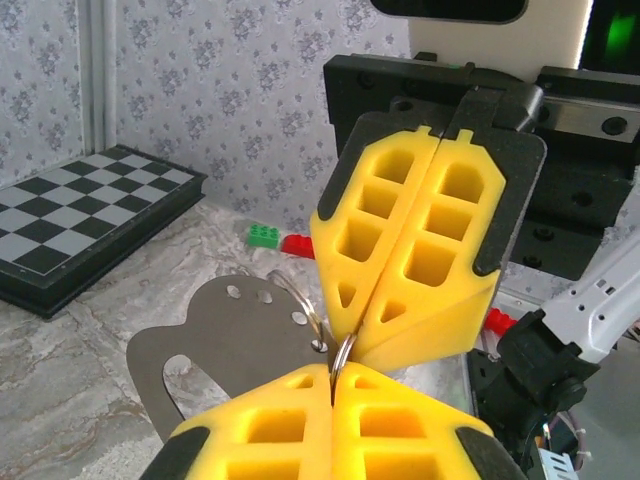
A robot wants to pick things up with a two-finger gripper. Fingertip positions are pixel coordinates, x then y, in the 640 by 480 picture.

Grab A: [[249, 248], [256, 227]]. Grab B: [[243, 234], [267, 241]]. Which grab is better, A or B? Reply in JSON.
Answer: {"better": "A", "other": "finger_hits_object"}

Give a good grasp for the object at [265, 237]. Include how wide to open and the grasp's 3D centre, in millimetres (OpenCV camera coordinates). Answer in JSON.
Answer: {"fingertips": [[243, 230], [261, 249]], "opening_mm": 56, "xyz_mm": [-118, -2, 642]}

